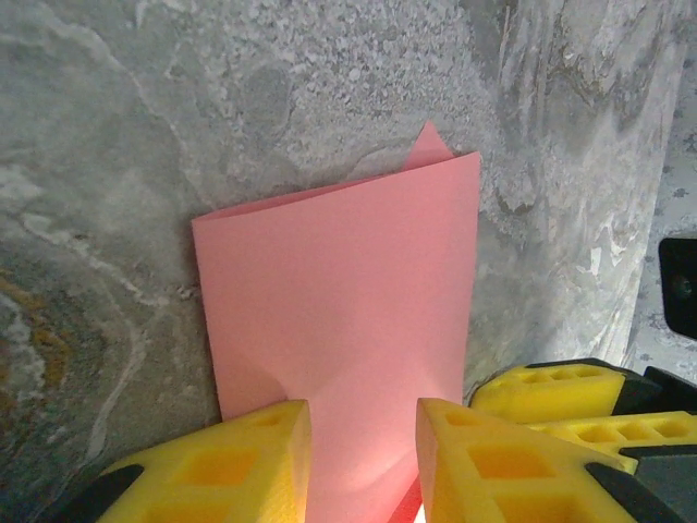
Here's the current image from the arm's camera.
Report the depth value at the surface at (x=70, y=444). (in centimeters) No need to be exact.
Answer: It's 6 centimeters away.
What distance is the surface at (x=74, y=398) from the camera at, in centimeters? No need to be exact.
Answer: 6 centimeters.
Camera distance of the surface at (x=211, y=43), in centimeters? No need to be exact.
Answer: The camera is 7 centimeters from the surface at (x=211, y=43).
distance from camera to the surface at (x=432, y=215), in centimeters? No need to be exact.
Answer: Somewhere near 12 centimeters.
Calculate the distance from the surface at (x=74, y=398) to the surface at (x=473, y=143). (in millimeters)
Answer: Close to 119 millimeters.
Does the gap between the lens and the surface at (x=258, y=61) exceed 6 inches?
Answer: no
